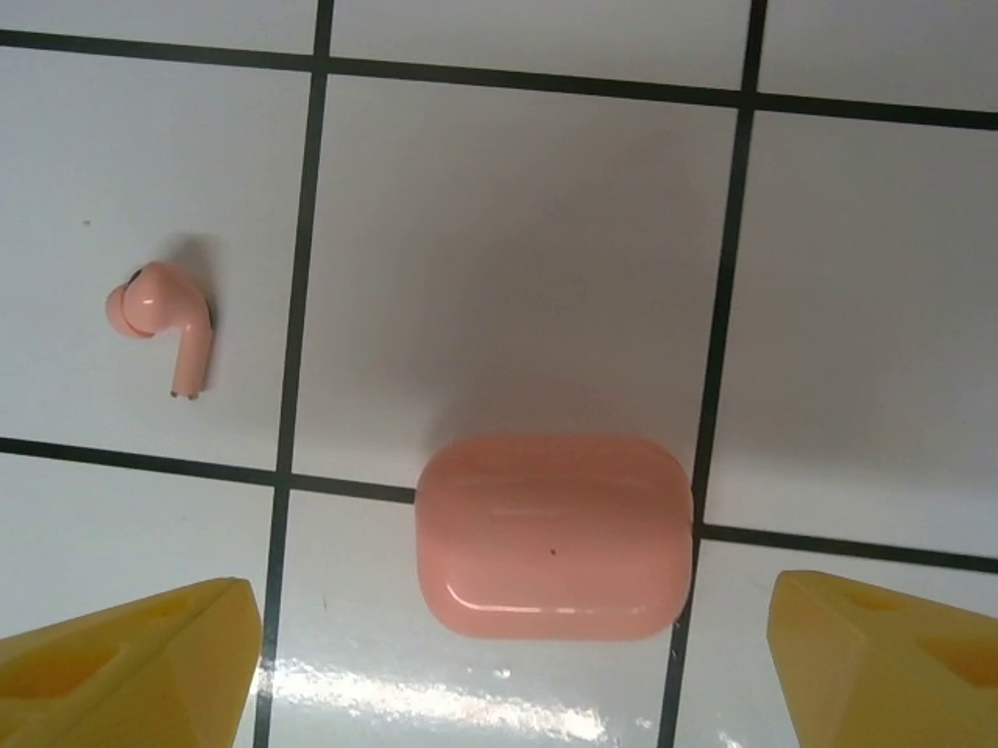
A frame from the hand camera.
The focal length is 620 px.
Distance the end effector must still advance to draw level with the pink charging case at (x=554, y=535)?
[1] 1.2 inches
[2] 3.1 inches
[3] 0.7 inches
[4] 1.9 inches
[1] 1.2 inches
